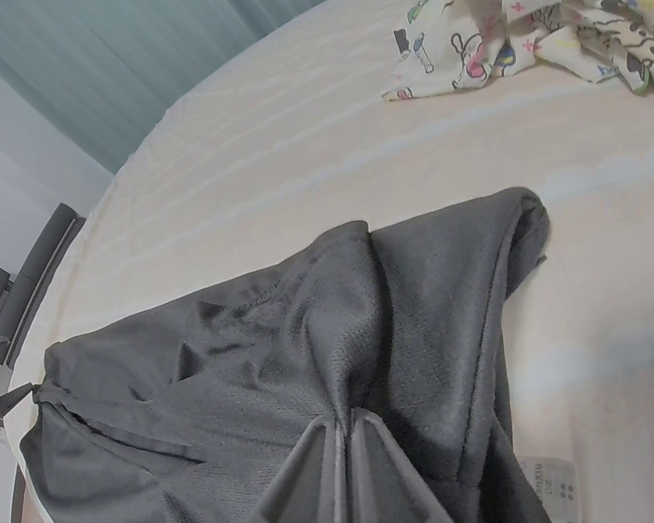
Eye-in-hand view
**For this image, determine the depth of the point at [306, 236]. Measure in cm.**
The point at [306, 236] sits about 19.0 cm away.

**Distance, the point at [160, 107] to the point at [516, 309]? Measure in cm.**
Estimated: 217.5 cm.

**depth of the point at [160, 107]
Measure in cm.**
Roughly 164.2 cm.

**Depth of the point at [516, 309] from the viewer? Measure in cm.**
It's 10.1 cm away.

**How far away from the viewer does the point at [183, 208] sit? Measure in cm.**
It's roughly 34.1 cm from the lens.

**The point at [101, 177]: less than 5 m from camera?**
yes

